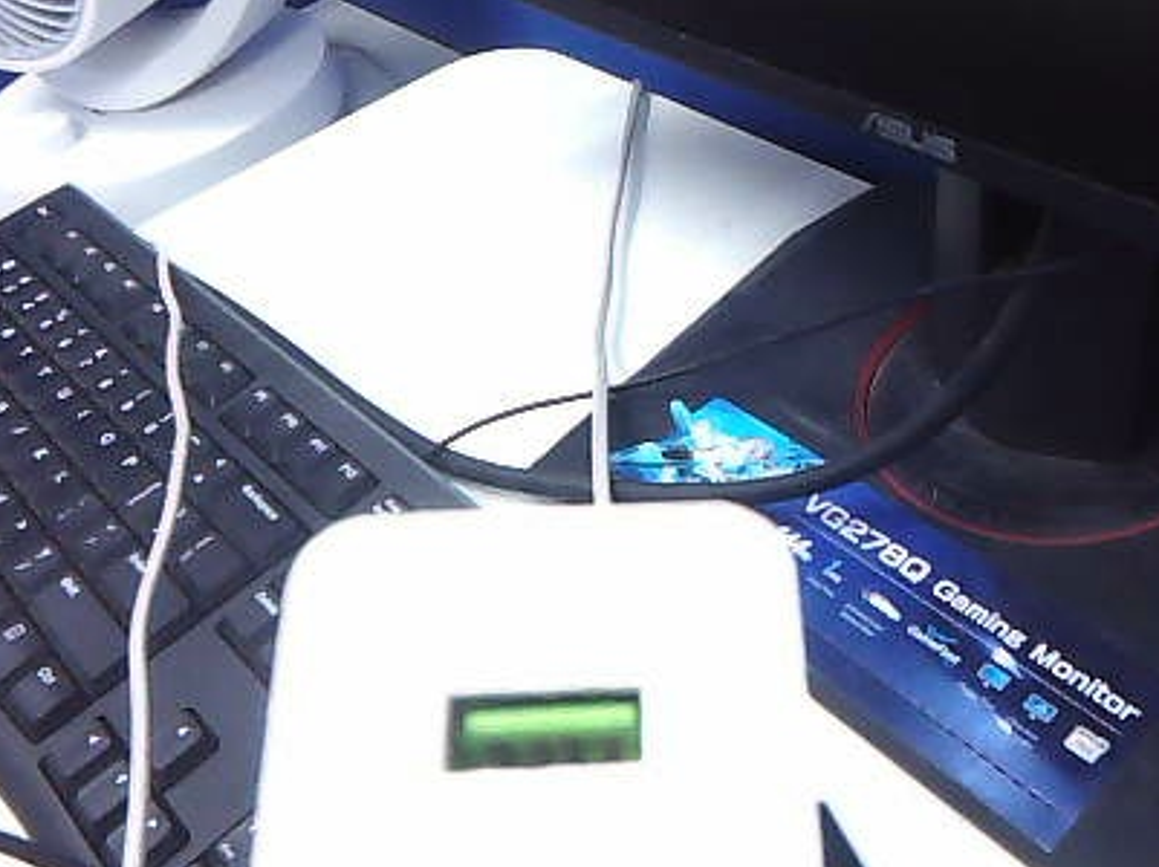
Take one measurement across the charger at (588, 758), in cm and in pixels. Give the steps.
Real size ≈ 3.4 cm
Opposite edges: (267, 758), (804, 758)
Size in pixels = 804 - 267 = 537 px
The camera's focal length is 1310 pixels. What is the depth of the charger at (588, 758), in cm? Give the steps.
Distance = focal length · real size / size in pixels = 1310 · 3.4 / 537 = 8.3 cm
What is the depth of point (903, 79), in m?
0.312
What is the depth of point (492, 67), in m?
0.708
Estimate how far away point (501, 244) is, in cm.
57.6
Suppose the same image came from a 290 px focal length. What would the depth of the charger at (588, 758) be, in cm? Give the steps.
Distance = focal length · real size / size in pixels = 290 · 3.4 / 537 = 1.8 cm
